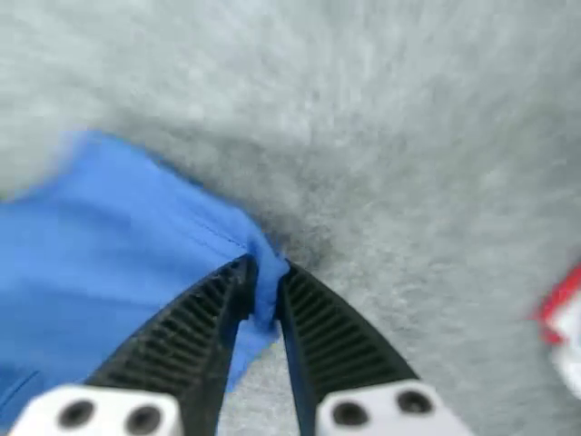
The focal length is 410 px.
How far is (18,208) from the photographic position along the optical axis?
0.168 metres

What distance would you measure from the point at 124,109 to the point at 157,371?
4.00 inches

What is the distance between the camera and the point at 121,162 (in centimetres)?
15.6

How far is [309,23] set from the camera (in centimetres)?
13.4

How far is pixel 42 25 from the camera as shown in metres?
0.138

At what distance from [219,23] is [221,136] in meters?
0.038

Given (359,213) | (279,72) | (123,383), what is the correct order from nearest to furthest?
(123,383) → (279,72) → (359,213)

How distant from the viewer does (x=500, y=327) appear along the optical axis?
0.188m

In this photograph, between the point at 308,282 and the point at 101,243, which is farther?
the point at 101,243

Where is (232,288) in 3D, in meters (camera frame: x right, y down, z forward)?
(-0.015, 0.021, 0.116)

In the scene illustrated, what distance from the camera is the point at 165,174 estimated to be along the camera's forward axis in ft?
0.515

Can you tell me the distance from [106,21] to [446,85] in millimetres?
115

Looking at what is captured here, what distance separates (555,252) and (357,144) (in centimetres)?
9.5

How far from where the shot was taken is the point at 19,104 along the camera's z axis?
0.495ft

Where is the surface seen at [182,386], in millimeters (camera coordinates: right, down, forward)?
(-21, 34, 82)

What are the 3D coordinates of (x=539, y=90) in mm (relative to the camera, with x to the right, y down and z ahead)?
(86, -42, 140)

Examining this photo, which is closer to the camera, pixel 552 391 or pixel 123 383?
pixel 123 383

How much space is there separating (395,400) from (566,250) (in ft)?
0.437

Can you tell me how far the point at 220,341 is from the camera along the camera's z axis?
3.92 inches

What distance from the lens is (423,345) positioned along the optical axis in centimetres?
19.6

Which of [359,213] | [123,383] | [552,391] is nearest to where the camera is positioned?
[123,383]

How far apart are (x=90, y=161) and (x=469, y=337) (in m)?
0.180

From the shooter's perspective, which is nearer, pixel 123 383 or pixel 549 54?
pixel 123 383
